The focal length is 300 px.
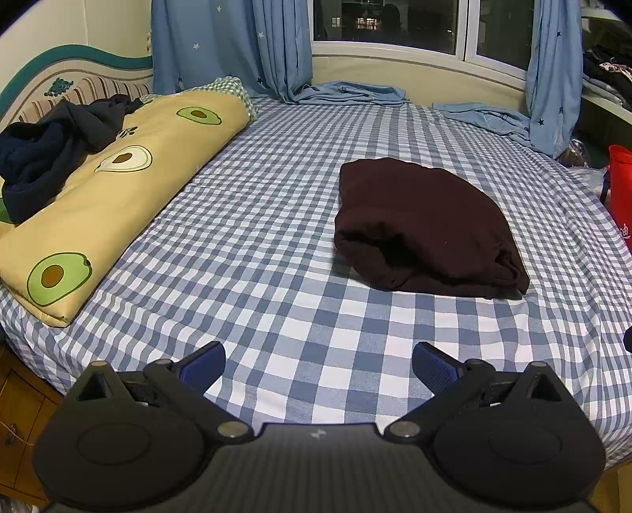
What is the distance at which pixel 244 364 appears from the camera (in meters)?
0.31

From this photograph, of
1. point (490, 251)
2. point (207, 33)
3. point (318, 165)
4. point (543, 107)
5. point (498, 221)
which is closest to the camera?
point (490, 251)

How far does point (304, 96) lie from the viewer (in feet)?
3.82

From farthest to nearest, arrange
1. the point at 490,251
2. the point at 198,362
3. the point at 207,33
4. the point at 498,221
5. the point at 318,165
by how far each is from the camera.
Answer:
the point at 207,33 > the point at 318,165 > the point at 498,221 > the point at 490,251 > the point at 198,362

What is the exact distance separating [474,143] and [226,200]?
0.84 metres

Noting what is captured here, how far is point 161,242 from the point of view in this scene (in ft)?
1.56

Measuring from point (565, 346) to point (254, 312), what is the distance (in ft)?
1.46

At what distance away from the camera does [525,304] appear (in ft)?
1.18

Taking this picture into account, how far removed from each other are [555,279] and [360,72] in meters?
1.26

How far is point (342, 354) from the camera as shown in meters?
0.33

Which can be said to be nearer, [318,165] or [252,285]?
[252,285]

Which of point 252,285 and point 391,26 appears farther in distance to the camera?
point 391,26

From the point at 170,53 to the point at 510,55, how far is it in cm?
180.2

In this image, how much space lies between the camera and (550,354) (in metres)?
0.29

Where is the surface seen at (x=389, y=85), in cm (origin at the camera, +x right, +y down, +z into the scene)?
(33.2, -91.6, 119.1)

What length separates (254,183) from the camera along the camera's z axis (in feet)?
2.02

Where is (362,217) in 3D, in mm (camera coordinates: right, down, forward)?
(53, -72, 372)

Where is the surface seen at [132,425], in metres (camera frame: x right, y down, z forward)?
(-0.045, 0.036, 0.052)

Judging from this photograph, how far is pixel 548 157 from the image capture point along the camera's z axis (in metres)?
0.85

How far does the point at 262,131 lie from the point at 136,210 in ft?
1.81

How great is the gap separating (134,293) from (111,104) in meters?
0.73

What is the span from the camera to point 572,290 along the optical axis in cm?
38.3

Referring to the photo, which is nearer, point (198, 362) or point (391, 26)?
point (198, 362)
